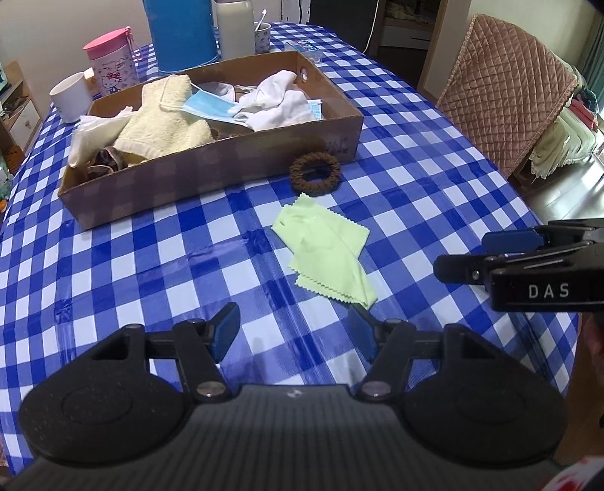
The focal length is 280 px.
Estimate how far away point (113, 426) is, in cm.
4.0
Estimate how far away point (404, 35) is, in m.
2.454
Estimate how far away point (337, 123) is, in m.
0.271
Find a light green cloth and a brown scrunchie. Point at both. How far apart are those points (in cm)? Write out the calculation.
Light green cloth: at (327, 253), depth ≈ 24.6 cm
Brown scrunchie: at (315, 174), depth ≈ 30.2 cm
Offset across the image ≈ 8.4 cm
Depth offset = 30.2 − 24.6 = 5.6 cm
Total distance = √(offset across the image² + depth offset²) = √(8.4² + 5.6²) = 10.1 cm
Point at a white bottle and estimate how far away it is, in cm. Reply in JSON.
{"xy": [234, 27], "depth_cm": 38.8}
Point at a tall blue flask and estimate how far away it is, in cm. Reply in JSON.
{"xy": [181, 34], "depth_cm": 37.2}
